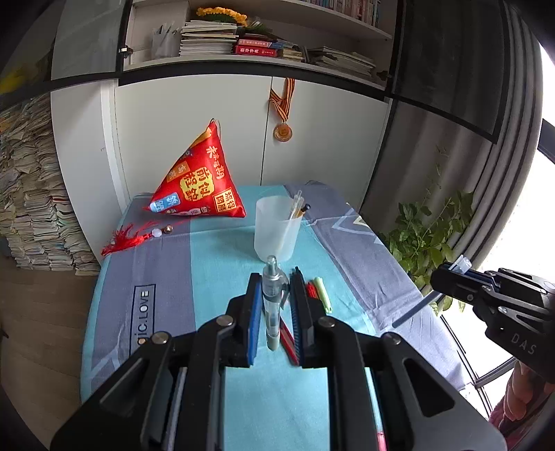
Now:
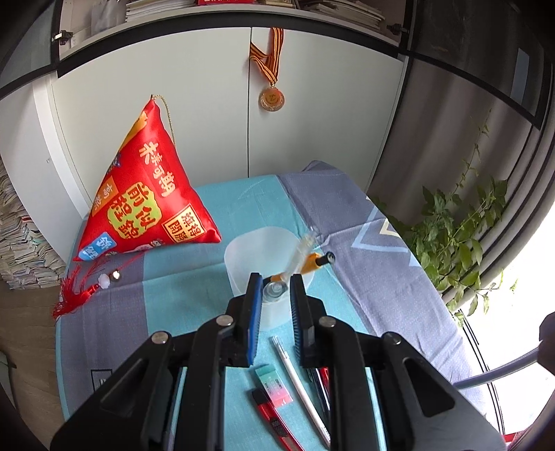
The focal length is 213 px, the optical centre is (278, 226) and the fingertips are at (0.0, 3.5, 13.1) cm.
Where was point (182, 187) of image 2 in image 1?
[227, 177]
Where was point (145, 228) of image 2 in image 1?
[202, 195]
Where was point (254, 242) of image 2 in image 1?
[271, 204]
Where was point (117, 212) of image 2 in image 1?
[187, 181]
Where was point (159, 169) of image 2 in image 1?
[217, 162]
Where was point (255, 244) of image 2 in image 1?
[272, 206]
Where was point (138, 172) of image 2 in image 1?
[204, 161]
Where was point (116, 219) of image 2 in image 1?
[185, 186]
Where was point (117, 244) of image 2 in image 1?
[180, 202]
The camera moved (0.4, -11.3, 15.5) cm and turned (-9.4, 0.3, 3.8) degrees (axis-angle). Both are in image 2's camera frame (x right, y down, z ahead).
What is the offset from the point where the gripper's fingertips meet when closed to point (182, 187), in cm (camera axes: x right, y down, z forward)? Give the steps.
Match in image 1: (227, 177)
Lens distortion: small
With the camera's turn undone = (227, 177) rotated by (9.4, -0.3, -3.8) degrees = (219, 142)
Parallax in y = 142 - 187 = -45 px
Pixels from centre = 142 - 226 = -84 px
Depth = (focal length * move down - pixels from centre * move ahead) / parallax = (213 * (-11.3) - (-84) * 15.5) / (-45) = (-2406.9 - (-1302)) / (-45) = -1104.9 / (-45) = 24.6 cm
Right of the camera: about -12.1 cm
Down from the camera: about -4.9 cm
From the fingertips = (right, down, depth) - fingertips = (-12.1, -4.9, 24.6) - (0.0, 3.5, 13.1) = (-12.1, -8.4, 11.5) cm
Would closing now pinch that exact spot? no
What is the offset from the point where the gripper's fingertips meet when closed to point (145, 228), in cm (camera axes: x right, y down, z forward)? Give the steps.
Match in image 1: (202, 195)
Lens distortion: large, but it mostly cancels out here
With the camera's turn undone = (202, 195) rotated by (9.4, -0.3, -3.8) degrees = (195, 163)
Parallax in y = 163 - 228 = -65 px
Pixels from centre = 163 - 226 = -63 px
Depth = (focal length * move down - pixels from centre * move ahead) / parallax = (213 * (-11.3) - (-63) * 15.5) / (-65) = (-2406.9 - (-976.5)) / (-65) = -1430.4 / (-65) = 22.0 cm
Right of the camera: about -15.9 cm
Down from the camera: about 0.2 cm
From the fingertips = (right, down, depth) - fingertips = (-15.9, 0.2, 22.0) - (0.0, 3.5, 13.1) = (-15.9, -3.3, 8.9) cm
Would closing now pinch that exact spot? no
